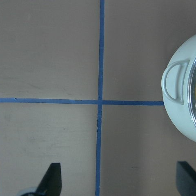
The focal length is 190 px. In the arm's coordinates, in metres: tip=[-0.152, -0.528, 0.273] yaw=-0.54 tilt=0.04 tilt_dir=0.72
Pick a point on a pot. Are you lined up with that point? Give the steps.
Pot: at (179, 114)
Where the gripper would land: (106, 115)
Error right in the image ≈ 0.126 m
Error up in the image ≈ 0.015 m
Image right, in the arm's axes = (cos(yaw), sin(yaw)) = (cos(-0.54), sin(-0.54)) = (0.858, -0.514)
Image up, in the arm's axes = (-sin(yaw), cos(yaw)) = (0.514, 0.858)
Move = error right × image right + error up × image up = 0.126 × (0.858, -0.514) + 0.015 × (0.514, 0.858) = (0.116, -0.052) m
Goal = tip + move = (-0.152, -0.528) + (0.116, -0.052) = (-0.036, -0.580) m
Length of the move = √(0.116² + (-0.052)²) = 0.127 m
Lined up (within 0.02 m)? 0.127 ≥ 0.02, so no
